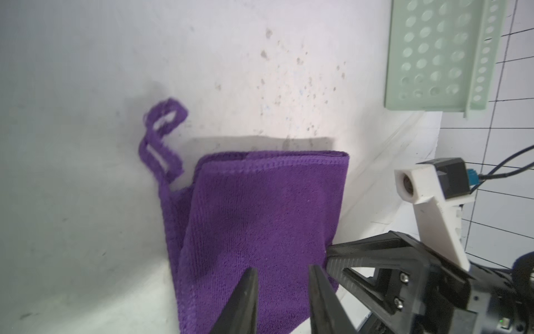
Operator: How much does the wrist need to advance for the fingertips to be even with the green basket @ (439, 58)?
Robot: Roughly 16.0 centimeters.
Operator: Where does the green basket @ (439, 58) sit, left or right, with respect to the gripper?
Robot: Pretty sure it's right.
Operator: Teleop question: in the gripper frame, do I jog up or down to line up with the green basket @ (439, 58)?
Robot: Move the gripper up.
